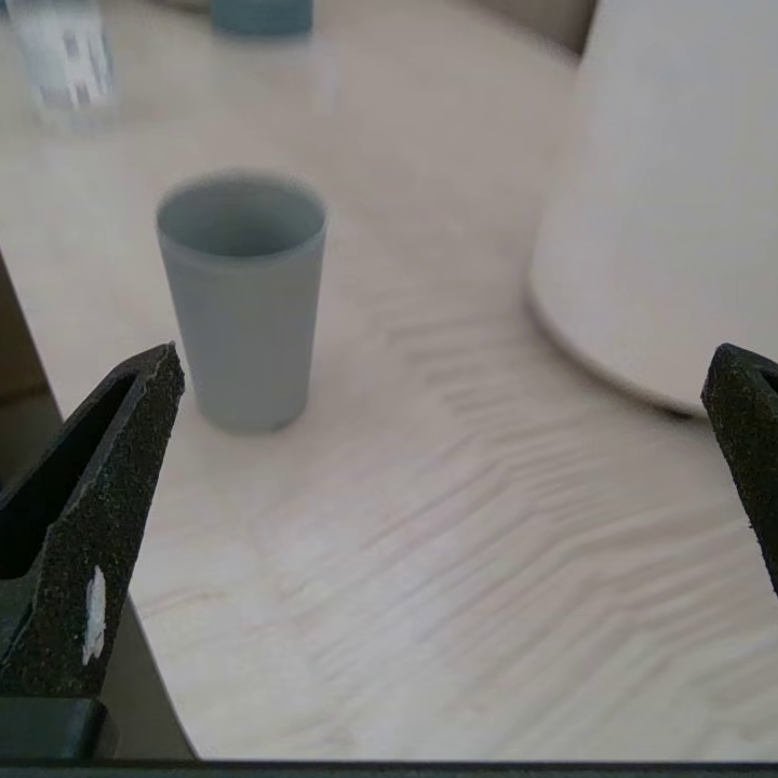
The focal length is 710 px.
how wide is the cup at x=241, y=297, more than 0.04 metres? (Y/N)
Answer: Y
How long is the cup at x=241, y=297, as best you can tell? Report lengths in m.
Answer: 0.126 metres
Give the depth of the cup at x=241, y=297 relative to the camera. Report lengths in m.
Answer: 0.296 metres
